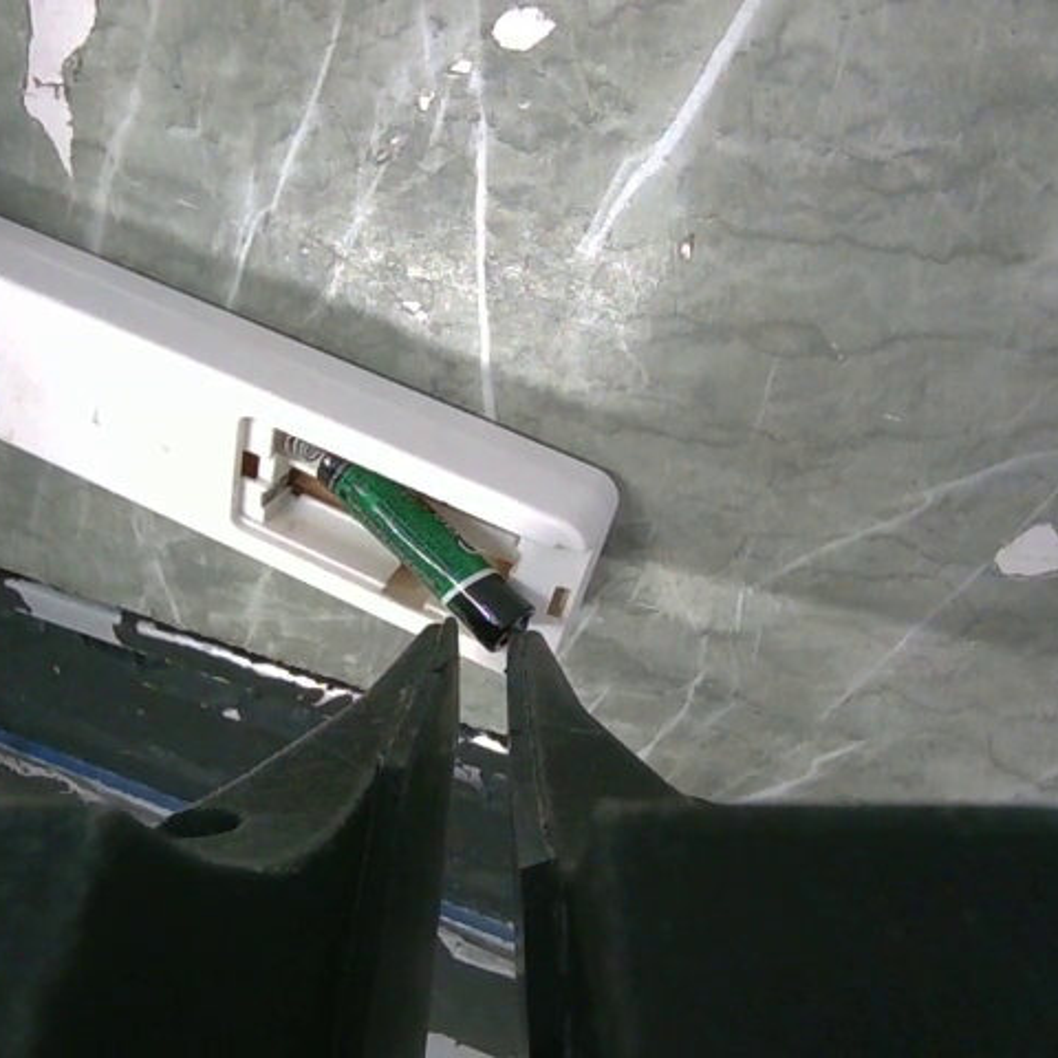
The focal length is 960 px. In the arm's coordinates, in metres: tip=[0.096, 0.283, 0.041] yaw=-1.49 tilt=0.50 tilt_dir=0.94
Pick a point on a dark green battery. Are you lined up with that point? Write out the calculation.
Dark green battery: pixel (463, 583)
Spot straight below the gripper: (552, 545)
Gap right in the picture ~ -0.004 m
Gap up in the picture ~ 0.008 m (as if seen from straight overhead; perspective puts the point's pixel below the landing spot)
Picture right, in the arm's axes = (cos(yaw), sin(yaw)) = (cos(-1.49), sin(-1.49)) = (0.081, -0.997)
Picture up, in the arm's axes = (-sin(yaw), cos(yaw)) = (0.997, 0.081)
Move = gap right * picture right + gap up * picture up = -0.004 * (0.081, -0.997) + 0.008 * (0.997, 0.081) = (0.008, 0.005) m
Goal = tip + move = (0.096, 0.283) + (0.008, 0.005) = (0.104, 0.288) m
Distance to move = sqrt(0.008**2 + 0.005**2) = 0.009 m
Lined up (within 0.02 m)? 0.009 < 0.02, so yes
